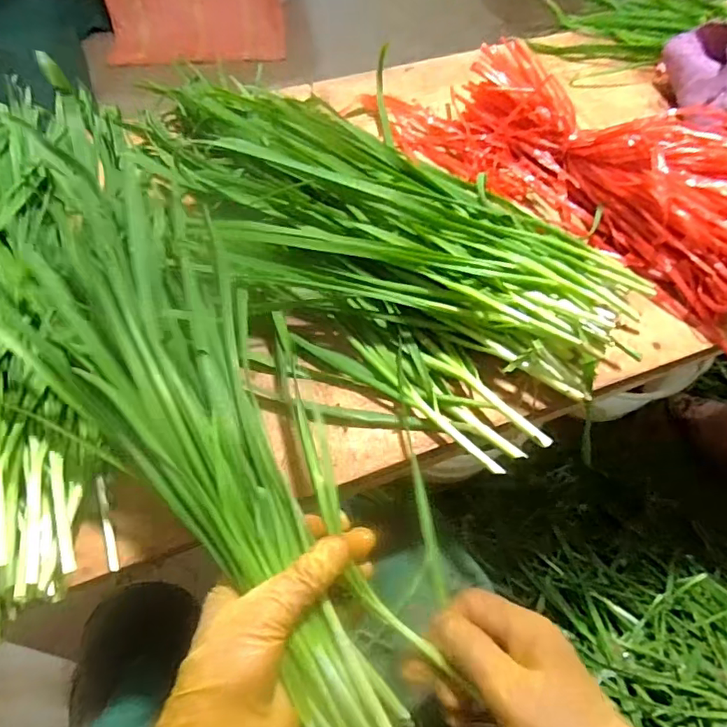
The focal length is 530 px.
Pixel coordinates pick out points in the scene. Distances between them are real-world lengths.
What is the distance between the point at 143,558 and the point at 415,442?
0.191m

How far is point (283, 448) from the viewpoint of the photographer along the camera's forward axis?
36.8 cm

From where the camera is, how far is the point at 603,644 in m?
0.593

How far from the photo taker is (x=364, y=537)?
0.971 feet

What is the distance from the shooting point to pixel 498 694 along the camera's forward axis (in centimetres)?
25.0

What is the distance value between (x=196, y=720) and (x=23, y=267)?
1.061ft

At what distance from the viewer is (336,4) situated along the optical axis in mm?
2020

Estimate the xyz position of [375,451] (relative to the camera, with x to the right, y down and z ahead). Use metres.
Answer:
(0.009, 0.062, 0.363)

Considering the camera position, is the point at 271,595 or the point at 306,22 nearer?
the point at 271,595

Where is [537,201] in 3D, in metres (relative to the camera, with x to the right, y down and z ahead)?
(0.164, -0.152, 0.499)

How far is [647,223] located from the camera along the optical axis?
442 millimetres

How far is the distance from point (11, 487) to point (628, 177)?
506 millimetres

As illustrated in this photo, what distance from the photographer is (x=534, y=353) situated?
36.3 centimetres

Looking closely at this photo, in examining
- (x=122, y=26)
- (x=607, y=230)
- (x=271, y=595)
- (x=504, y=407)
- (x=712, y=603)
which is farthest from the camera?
(x=122, y=26)

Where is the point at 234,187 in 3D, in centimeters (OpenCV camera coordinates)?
(-11.0, -15.0, 46.2)

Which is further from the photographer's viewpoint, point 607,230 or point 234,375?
point 607,230

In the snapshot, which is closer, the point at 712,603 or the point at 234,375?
the point at 234,375

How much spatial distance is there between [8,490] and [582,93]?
0.661m

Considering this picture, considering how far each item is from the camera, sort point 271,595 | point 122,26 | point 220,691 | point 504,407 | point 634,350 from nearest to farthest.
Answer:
point 220,691, point 271,595, point 504,407, point 634,350, point 122,26

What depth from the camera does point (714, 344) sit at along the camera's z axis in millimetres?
411

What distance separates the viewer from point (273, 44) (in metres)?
1.906

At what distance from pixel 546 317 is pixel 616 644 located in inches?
18.13

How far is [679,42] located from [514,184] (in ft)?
0.900
